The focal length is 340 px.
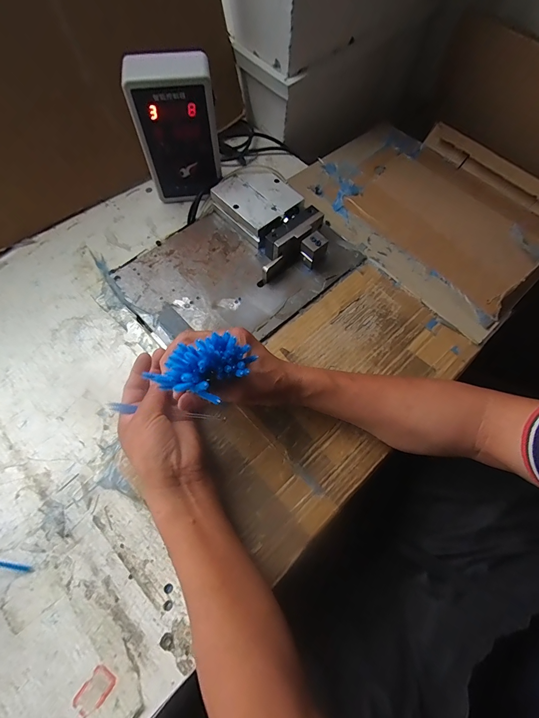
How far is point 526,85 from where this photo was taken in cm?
57.4

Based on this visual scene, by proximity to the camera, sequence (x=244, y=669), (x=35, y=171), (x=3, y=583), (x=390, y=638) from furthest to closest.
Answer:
1. (x=35, y=171)
2. (x=390, y=638)
3. (x=3, y=583)
4. (x=244, y=669)

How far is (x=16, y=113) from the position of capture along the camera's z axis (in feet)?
1.475

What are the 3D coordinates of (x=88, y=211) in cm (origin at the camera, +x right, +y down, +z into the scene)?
(-30.0, -24.5, 56.3)

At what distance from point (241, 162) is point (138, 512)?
0.586m

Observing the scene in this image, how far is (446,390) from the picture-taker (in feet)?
1.220

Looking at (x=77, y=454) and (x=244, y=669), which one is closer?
(x=244, y=669)

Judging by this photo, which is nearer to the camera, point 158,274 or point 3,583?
point 3,583

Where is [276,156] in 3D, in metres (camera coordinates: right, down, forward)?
(0.013, -0.378, 0.632)

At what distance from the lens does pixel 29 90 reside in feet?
1.450

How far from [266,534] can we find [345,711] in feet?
0.701

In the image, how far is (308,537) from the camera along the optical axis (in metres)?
0.368

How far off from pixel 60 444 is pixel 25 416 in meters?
0.062

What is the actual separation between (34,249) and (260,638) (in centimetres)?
59.5

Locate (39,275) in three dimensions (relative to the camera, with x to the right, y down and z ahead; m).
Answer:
(-0.345, -0.125, 0.508)

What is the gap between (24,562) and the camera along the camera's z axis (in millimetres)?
354

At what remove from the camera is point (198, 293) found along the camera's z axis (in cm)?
48.8

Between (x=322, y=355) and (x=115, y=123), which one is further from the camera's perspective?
(x=115, y=123)

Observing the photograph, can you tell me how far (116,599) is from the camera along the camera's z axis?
34.3cm

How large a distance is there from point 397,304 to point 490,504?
0.303 meters

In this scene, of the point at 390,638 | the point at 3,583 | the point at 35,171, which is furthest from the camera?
the point at 35,171

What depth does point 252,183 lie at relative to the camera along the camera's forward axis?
1.729 feet

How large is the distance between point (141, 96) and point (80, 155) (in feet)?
0.494
